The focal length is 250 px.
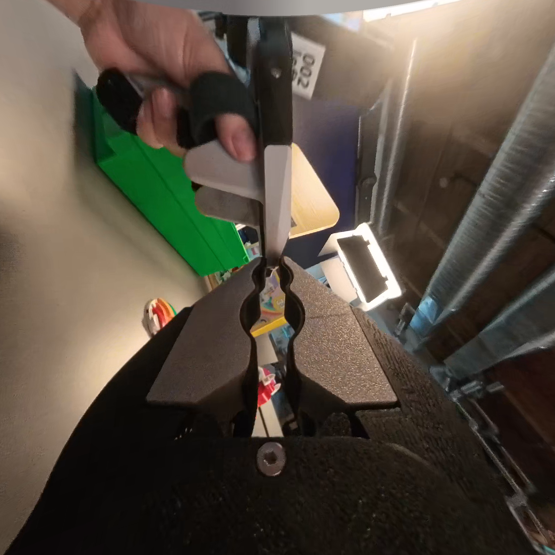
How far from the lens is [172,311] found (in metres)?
0.271

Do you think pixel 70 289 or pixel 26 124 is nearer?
pixel 70 289

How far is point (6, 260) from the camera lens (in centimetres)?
12.9

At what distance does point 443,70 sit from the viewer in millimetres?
2427

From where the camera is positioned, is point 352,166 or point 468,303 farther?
point 468,303

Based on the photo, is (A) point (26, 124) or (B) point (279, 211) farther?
(A) point (26, 124)

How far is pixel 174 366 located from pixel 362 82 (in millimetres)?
225

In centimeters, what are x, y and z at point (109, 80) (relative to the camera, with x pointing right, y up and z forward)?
(-9.8, 11.5, 14.9)

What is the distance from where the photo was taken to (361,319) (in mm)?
90

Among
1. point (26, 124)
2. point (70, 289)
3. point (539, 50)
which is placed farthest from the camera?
point (539, 50)

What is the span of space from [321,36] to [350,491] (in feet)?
0.776

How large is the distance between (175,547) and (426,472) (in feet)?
0.150

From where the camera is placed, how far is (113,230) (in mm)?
250

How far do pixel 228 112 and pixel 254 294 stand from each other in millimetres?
98

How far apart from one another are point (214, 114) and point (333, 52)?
0.109 metres

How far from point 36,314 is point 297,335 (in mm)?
140

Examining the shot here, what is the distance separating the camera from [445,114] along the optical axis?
2581mm

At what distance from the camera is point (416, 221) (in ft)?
11.682

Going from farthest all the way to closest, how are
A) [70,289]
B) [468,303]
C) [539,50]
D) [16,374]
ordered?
[468,303]
[539,50]
[70,289]
[16,374]

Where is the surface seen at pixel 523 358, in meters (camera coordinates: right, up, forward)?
(2.958, -0.979, 3.099)

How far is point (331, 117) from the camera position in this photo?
1596 millimetres

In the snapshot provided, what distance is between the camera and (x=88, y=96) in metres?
0.340

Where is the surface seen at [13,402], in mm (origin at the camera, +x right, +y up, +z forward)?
(-111, -53, 104)
